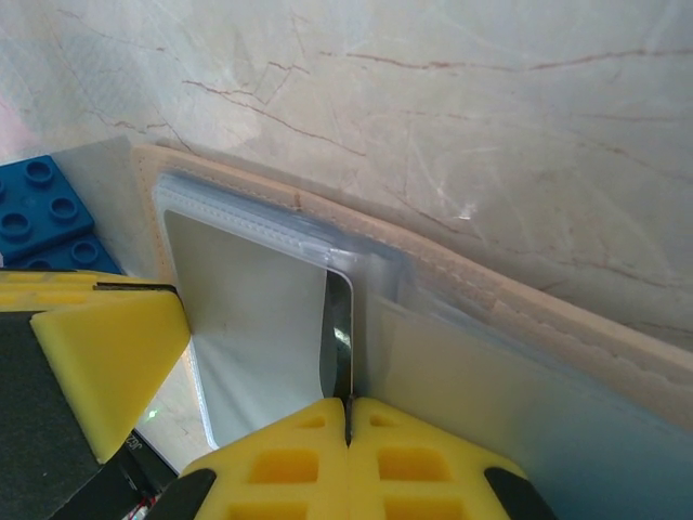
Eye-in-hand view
Input: how far is it the studded blue block near (37, 216) to the credit card near (337, 347)
Answer in cm. Answer in JSON.
Output: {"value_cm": 13.4}
Input: If I'm looking through this camera, how far away is the credit card near (337, 347), in cm? Answer in JSON.
Output: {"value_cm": 8.3}
Input: Any idea how far the spot at pixel (143, 418) is from the spot at pixel (489, 453), in cm? Answer in JSON.
Output: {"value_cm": 25.7}
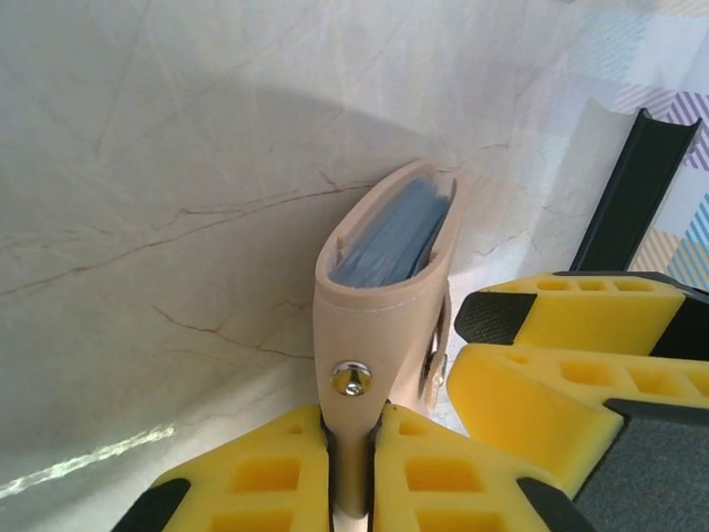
Input: how far is it the spot at pixel (273, 483) to the spot at pixel (271, 144)
Answer in cm. Answer in JSON.
Output: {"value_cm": 5.8}
Input: If I'm looking through this camera, how far away is the tan card holder near (382, 305), in cm? Answer in JSON.
Output: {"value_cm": 7.9}
Input: Any idea how far the spot at pixel (92, 304) is from the tan card holder near (382, 305), in cm? Answer in JSON.
Output: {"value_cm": 4.7}
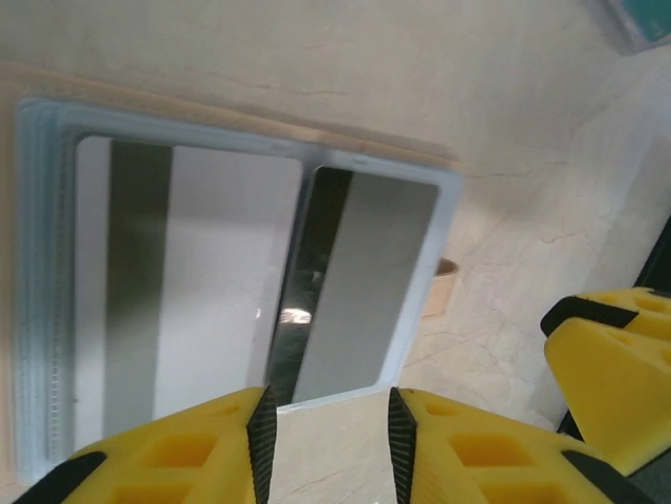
Input: how far is it the pale card near (220, 284) to the grey card near (372, 284)
Answer in cm. Answer in JSON.
Output: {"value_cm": 5.9}
Input: If I'm looking through this camera, how far away is the grey card near (372, 284), in cm? Answer in JSON.
Output: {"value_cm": 15.0}
Input: Any idea how far the spot at pixel (464, 22) is from the spot at pixel (336, 22), in cm? Answer in JSON.
Output: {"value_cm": 5.6}
